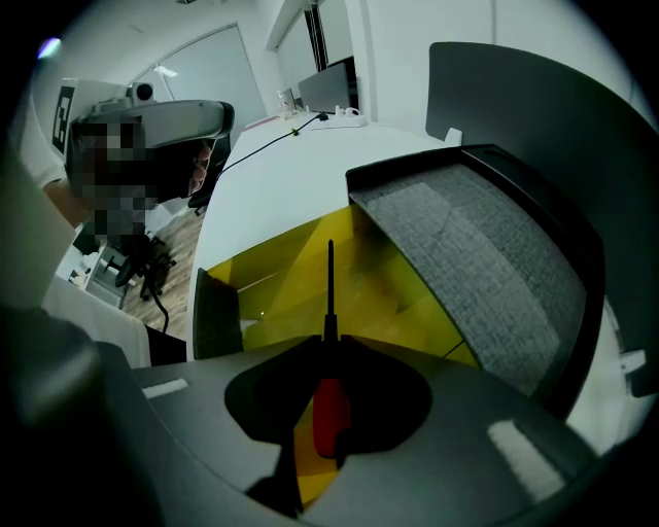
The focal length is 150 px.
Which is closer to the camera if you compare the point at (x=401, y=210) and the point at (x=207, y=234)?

The point at (x=401, y=210).

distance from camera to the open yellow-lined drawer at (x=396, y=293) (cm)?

Around 12.9 centimeters.

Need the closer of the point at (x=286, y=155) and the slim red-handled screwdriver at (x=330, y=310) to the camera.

The slim red-handled screwdriver at (x=330, y=310).

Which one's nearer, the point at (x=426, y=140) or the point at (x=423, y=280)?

The point at (x=423, y=280).

